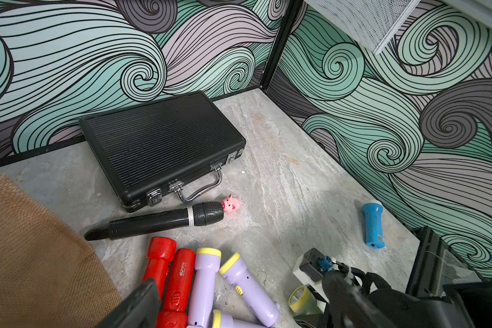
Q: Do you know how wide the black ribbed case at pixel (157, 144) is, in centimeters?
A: About 20 centimeters, judging by the image.
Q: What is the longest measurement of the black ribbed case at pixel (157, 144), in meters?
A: Somewhere around 0.29 meters.
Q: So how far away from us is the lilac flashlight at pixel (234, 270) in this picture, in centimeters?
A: Its depth is about 34 centimeters.
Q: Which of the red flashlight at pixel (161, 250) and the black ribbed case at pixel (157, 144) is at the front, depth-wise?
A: Should be the red flashlight.
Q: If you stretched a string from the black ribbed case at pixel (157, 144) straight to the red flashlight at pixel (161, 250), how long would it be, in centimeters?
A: I'd say 20 centimeters.
